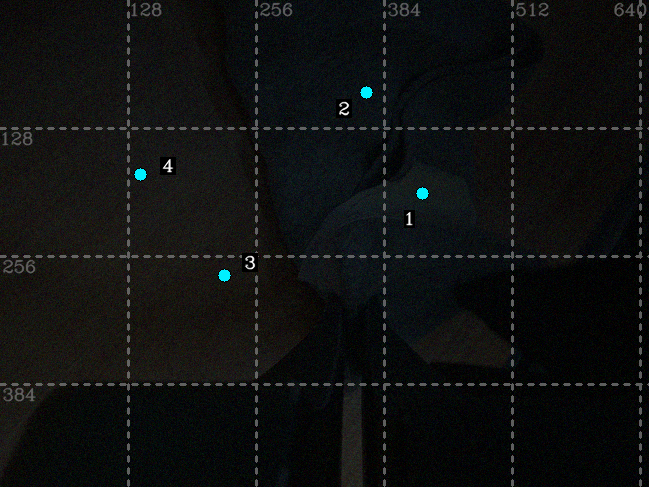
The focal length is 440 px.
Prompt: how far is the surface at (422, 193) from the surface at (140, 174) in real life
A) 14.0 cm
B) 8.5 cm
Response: B

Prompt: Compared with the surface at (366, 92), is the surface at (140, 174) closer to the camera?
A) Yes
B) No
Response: A

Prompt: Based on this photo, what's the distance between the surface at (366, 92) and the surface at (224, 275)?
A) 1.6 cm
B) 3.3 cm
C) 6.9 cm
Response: C

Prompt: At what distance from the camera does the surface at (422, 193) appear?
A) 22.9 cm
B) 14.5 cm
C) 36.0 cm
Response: B

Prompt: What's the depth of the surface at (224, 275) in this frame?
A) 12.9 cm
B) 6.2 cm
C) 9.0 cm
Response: A

